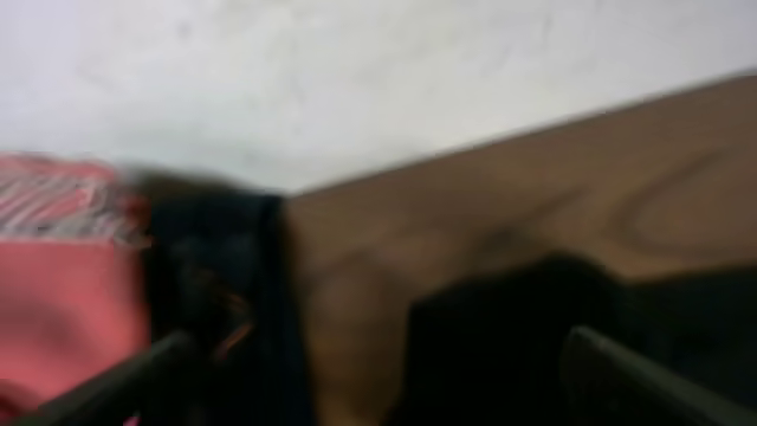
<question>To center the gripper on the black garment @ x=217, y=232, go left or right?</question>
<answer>left</answer>
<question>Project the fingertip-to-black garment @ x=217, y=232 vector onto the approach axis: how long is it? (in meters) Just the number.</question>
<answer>0.140</answer>
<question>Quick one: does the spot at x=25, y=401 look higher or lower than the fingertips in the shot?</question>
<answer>lower</answer>
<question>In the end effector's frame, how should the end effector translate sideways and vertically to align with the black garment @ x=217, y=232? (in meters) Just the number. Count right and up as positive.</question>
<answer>(-0.103, -0.045)</answer>
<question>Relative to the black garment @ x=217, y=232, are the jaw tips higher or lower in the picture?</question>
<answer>lower</answer>
